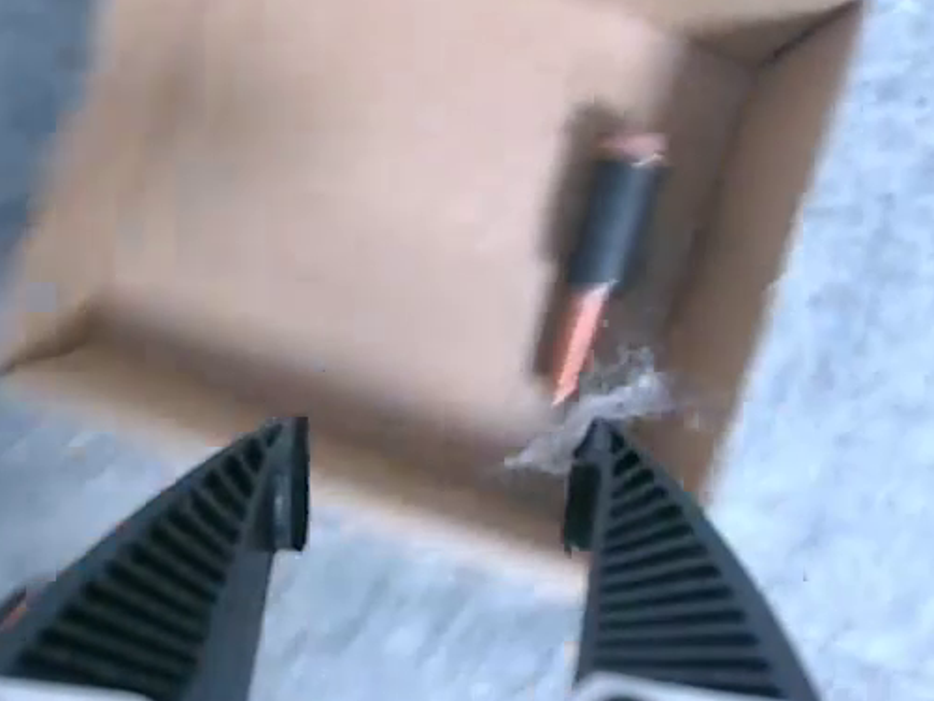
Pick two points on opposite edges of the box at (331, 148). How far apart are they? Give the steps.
Real size ≈ 15.8 cm
Endpoints: (93, 69), (768, 293)
Size in pixels = √((768 − 93)² + (293 − 69)²) = 711 px
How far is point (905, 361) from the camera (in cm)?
23.5
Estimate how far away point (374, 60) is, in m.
0.231
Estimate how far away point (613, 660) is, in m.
0.084
